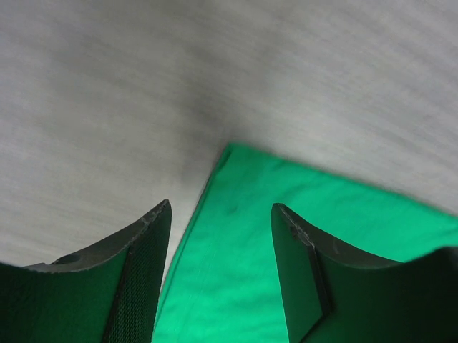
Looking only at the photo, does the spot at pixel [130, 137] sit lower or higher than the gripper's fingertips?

In the photo, the spot at pixel [130, 137] appears higher than the gripper's fingertips.

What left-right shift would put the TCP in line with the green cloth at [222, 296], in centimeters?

It's 0.2 centimeters left.

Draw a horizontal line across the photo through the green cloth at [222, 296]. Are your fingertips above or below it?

The fingertips appear above the green cloth at [222, 296] in the photo.

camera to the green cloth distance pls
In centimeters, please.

20.2 centimeters.

